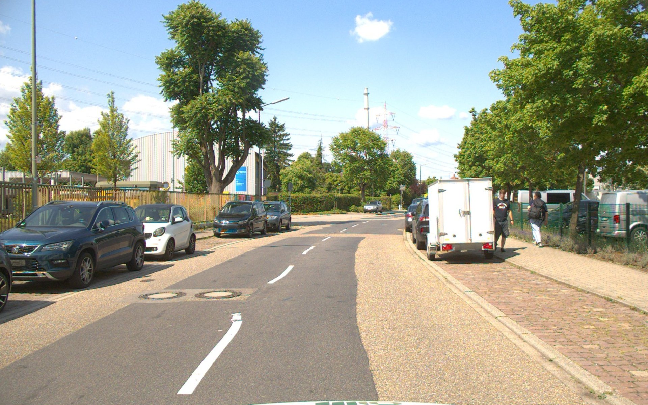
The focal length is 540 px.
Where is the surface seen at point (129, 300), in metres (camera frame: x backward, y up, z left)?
(-8.90, -1.57, 3.27)

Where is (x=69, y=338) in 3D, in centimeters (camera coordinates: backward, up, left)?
(-630, -153, 300)

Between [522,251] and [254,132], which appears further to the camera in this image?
[254,132]

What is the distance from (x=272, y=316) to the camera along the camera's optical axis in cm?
736

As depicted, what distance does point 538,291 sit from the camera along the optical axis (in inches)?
376

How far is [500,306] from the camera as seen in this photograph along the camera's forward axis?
8.39 meters

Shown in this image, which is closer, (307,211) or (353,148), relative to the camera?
(307,211)

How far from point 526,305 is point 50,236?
27.5 feet

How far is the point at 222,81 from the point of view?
3453 cm

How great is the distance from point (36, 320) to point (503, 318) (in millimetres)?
6391

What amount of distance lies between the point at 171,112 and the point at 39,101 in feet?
61.4

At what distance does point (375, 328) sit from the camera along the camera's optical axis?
664cm

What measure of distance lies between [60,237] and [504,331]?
7.92m

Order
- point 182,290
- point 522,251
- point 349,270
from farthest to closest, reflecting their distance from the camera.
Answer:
point 522,251 > point 349,270 > point 182,290

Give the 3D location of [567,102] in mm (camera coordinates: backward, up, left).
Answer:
(-13111, 2219, -5738)

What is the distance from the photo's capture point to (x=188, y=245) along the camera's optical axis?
16.9 metres

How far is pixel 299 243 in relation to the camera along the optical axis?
21.3m

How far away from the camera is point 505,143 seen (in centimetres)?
2480

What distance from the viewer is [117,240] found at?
38.5 ft

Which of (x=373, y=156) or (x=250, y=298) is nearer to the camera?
(x=250, y=298)

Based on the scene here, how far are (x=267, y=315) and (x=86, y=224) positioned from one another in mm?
7522

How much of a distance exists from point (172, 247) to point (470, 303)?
9665 mm

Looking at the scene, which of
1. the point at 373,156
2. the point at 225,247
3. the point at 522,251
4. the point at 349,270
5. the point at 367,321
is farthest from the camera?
the point at 373,156
